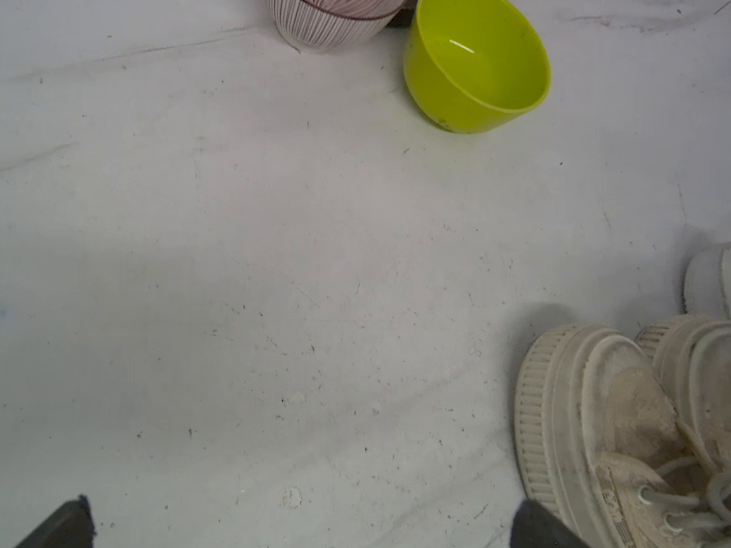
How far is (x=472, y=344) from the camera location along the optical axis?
0.298 m

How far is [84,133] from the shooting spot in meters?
0.215

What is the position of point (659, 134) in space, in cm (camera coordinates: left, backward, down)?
(-28.5, -49.2, -13.1)

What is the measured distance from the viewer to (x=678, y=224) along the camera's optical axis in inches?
17.88

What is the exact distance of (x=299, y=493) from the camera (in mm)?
215

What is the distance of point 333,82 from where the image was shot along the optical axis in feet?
1.029

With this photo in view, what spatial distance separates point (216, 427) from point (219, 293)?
0.066 metres

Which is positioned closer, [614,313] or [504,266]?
[504,266]

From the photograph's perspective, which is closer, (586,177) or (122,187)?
(122,187)

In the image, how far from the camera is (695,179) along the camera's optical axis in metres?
0.495

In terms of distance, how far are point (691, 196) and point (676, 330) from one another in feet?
0.696

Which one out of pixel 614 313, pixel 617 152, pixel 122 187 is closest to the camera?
pixel 122 187

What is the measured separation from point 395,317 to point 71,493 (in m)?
0.193

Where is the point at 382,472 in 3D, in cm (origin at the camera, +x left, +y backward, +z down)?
(-0.7, -24.0, 10.2)

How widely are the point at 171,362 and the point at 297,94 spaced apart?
0.191 meters

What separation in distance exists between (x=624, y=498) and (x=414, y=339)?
0.127 m

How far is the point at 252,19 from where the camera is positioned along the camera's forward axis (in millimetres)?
297

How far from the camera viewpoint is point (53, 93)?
0.214 meters

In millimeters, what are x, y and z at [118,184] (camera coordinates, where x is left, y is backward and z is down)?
(137, -216, -47)

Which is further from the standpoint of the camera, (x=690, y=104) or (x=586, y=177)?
(x=690, y=104)

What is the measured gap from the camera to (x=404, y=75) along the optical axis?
1.071 feet

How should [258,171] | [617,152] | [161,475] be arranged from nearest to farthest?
[161,475]
[258,171]
[617,152]

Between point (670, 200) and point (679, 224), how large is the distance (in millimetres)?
23
